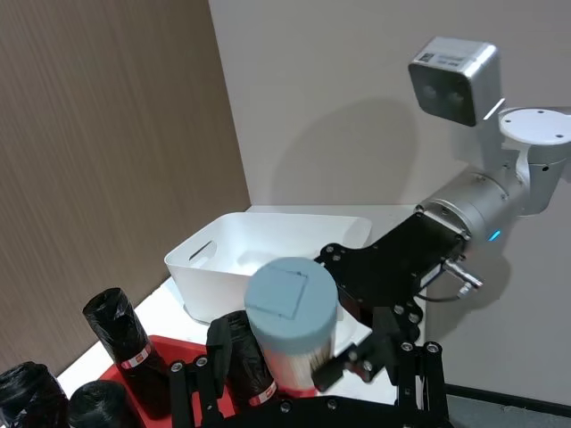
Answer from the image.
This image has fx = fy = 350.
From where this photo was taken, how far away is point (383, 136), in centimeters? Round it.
81 cm.

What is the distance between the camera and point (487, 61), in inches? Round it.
7 in.

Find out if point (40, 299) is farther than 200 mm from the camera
Yes.

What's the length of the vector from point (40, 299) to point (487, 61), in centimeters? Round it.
58 cm.

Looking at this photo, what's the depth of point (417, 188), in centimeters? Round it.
83 cm.

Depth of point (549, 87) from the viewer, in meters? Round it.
0.67 m.

